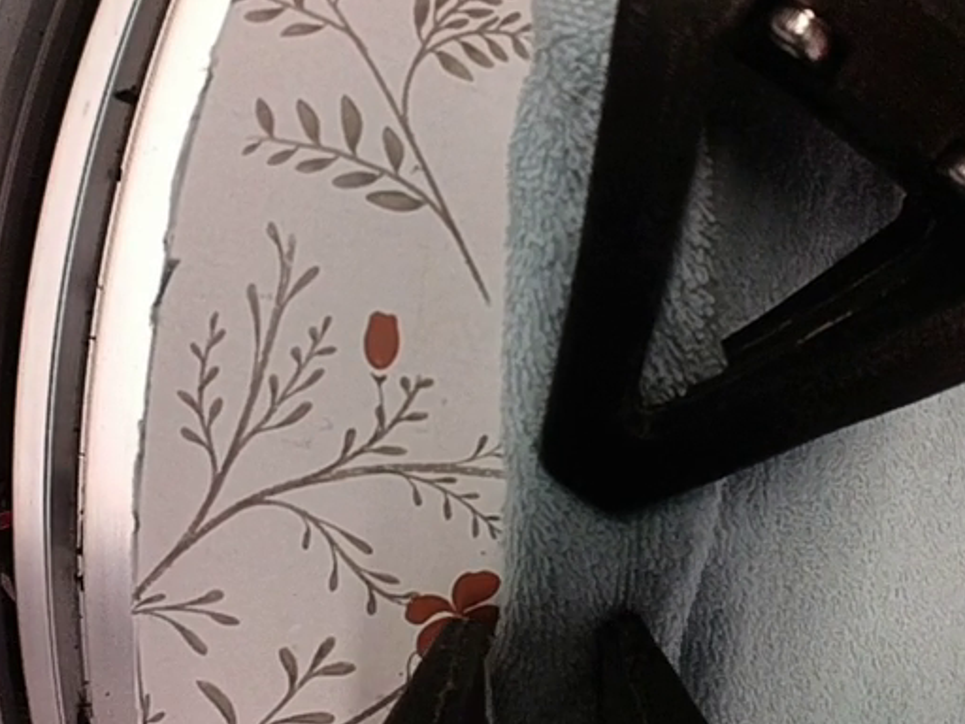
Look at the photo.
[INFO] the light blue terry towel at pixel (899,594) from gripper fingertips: 7 cm
